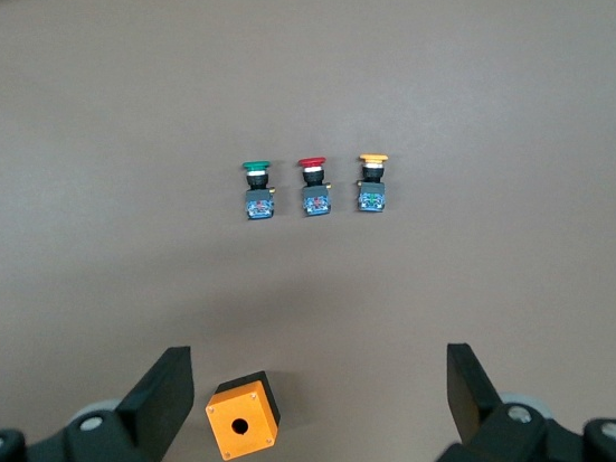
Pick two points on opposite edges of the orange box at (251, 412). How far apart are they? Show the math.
Physical span ≈ 8.7 cm
Edges: (212, 426), (275, 405)
Apparent span = √((275 − 212)² + (426 − 405)²) = 66 px
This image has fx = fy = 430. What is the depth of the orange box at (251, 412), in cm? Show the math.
Distance from the camera = focal length × physical span / apparent span = 430 × 8.7 / 66 = 56.7 cm
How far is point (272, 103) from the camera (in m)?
0.61
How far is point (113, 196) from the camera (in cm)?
61.2
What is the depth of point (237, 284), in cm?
62.0
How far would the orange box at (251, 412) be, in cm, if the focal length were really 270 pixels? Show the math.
Distance from the camera = focal length × physical span / apparent span = 270 × 8.7 / 66 = 35.6 cm
